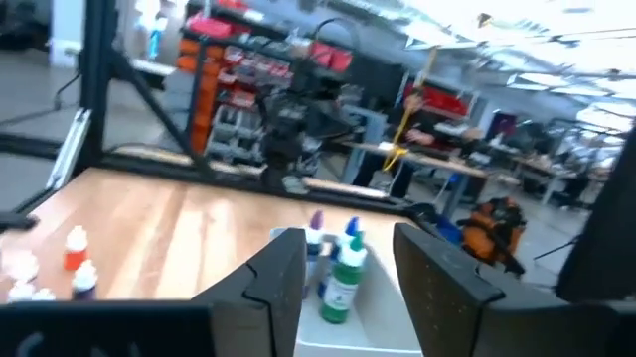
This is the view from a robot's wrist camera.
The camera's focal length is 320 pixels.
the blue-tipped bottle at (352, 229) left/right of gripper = right
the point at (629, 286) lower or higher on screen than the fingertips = lower
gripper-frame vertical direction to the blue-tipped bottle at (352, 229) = down
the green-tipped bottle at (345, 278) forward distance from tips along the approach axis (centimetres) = 21.1
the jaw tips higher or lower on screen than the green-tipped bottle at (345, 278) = higher
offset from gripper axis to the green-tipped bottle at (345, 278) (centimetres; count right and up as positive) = 1.9, -18.0
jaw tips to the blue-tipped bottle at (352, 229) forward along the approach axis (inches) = 10.1
